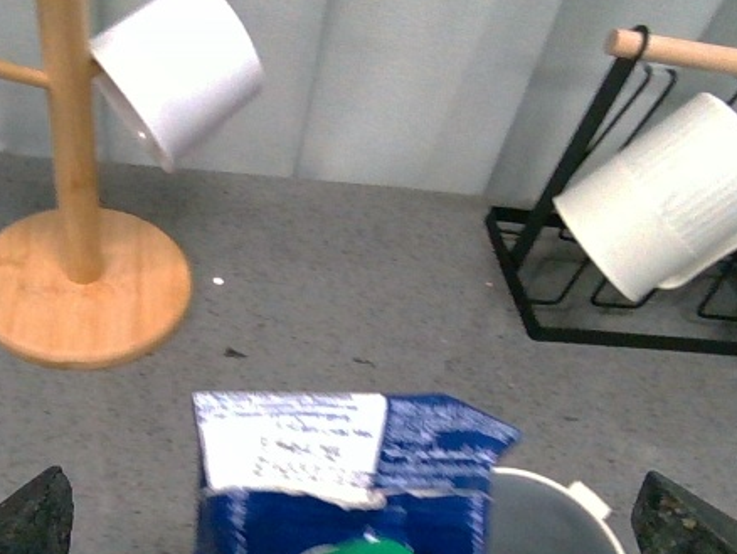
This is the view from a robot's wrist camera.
the small white cup at pixel x=179, y=63 est. width - 8.0 centimeters
the small white cup at pixel x=179, y=63 / the wooden mug tree at pixel x=81, y=285 distance - 14.9 centimeters
the wooden mug tree depth - 40.1 centimeters
